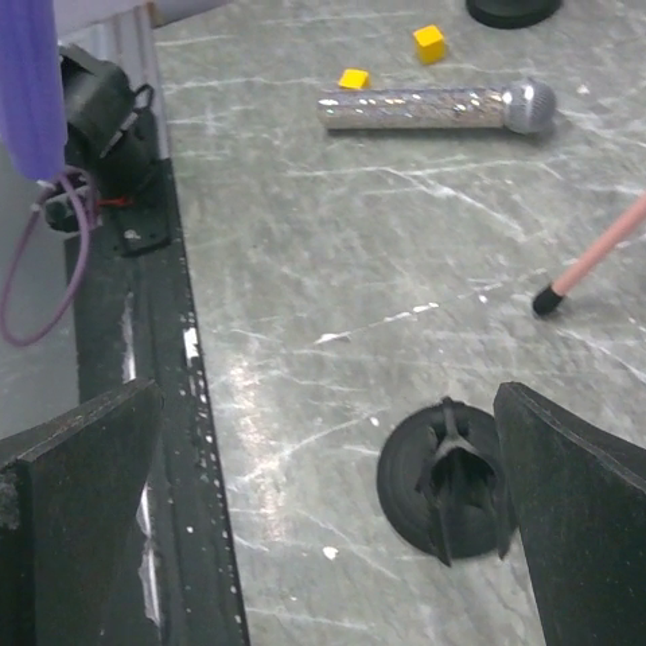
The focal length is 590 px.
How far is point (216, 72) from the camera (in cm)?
69.7
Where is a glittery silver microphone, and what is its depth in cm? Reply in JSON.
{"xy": [431, 108], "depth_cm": 56.8}
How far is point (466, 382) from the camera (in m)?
0.481
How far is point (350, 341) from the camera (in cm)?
51.6
